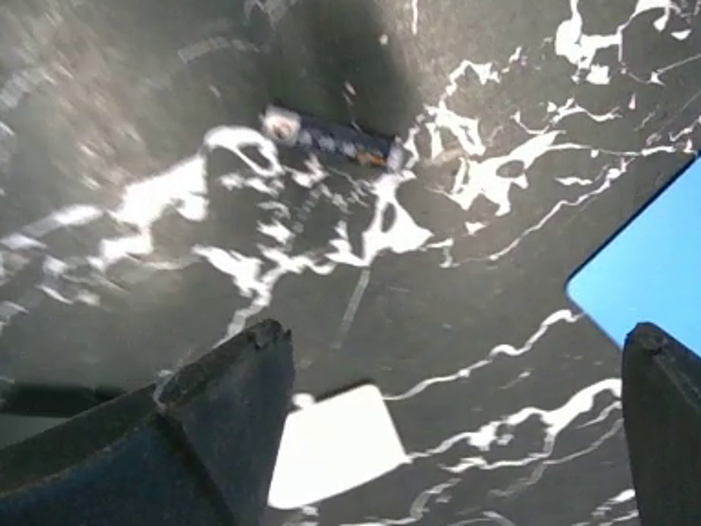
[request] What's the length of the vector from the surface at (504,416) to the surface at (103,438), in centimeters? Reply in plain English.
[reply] Close to 21.7 centimeters.
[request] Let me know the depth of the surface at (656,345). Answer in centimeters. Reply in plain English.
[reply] Maybe 11.9 centimeters.
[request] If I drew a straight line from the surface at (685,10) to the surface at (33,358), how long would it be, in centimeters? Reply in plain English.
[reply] They're about 23.3 centimeters apart.
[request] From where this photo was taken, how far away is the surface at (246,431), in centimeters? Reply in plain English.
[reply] Roughly 12.7 centimeters.
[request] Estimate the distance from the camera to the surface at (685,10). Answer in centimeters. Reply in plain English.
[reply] The camera is 23.9 centimeters from the surface at (685,10).
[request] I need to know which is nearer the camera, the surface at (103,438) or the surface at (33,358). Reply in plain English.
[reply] the surface at (103,438)
